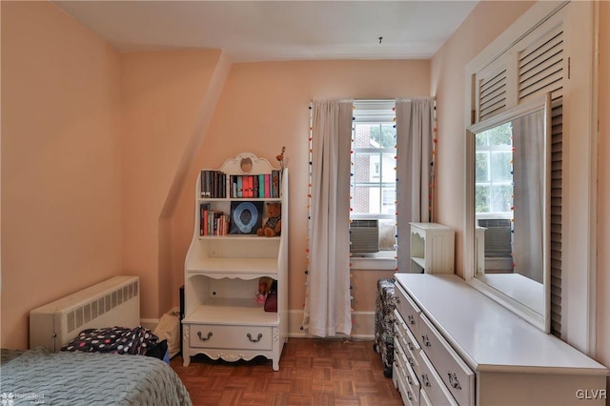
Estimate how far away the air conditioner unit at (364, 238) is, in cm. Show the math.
Edge pixels: (364, 219), (364, 253)
Physical size: about 32.4 cm
Apparent size = 253 - 219 = 34 px
Focal length: about 290 px
Depth = focal length * physical size / apparent size = 290 * 32.4 / 34 = 276.4 cm
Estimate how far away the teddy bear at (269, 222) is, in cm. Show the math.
Edge pixels: (269, 202), (269, 237)
Physical size: about 31.8 cm
Apparent size = 237 - 202 = 35 px
Depth = focal length * physical size / apparent size = 290 * 31.8 / 35 = 263.5 cm
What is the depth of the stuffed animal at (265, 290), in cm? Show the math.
Edge pixels: (267, 276), (259, 303)
Physical size: about 25.3 cm
Apparent size = sqrt((267 - 259)^2 + (303 - 276)^2) = 28 px
Depth = focal length * physical size / apparent size = 290 * 25.3 / 28 = 262.0 cm
